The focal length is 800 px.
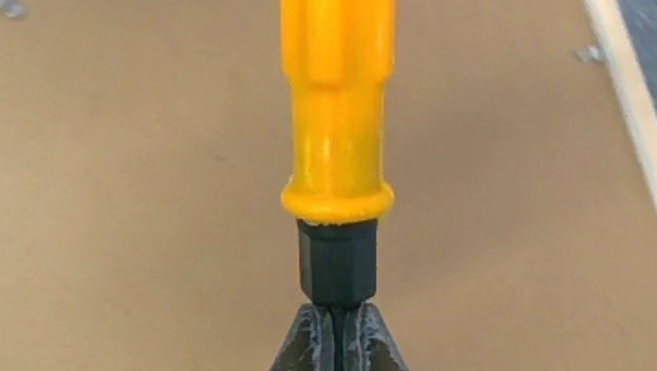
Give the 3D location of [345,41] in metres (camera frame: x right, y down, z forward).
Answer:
(0.003, -0.022, 0.121)

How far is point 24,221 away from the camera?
36.0 cm

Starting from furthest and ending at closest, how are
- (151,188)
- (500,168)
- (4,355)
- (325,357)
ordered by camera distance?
(500,168), (151,188), (4,355), (325,357)

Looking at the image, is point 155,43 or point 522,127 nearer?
point 155,43

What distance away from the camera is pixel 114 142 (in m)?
0.380

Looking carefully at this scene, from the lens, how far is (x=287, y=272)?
15.11 inches

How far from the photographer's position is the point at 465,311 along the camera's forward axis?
0.403 metres

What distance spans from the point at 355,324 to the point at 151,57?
0.299 meters

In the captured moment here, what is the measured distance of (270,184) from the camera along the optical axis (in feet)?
1.293

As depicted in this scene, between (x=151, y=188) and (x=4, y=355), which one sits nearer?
(x=4, y=355)

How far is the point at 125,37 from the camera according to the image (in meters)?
0.397

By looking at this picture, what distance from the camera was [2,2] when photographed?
38.8cm

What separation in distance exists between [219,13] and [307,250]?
11.90 inches

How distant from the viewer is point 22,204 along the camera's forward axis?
1.188ft

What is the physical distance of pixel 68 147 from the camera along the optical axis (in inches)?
14.73

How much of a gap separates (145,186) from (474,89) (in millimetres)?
187

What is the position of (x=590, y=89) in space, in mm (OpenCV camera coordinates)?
(153, -56, 462)

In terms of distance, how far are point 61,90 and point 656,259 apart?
0.330 m

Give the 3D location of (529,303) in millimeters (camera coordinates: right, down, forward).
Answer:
(106, 63, 414)

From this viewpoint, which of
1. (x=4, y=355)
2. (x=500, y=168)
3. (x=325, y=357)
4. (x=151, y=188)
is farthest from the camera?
(x=500, y=168)

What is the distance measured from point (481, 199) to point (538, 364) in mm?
92

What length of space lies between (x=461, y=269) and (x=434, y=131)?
7.6cm

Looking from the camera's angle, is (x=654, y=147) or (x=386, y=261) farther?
(x=654, y=147)
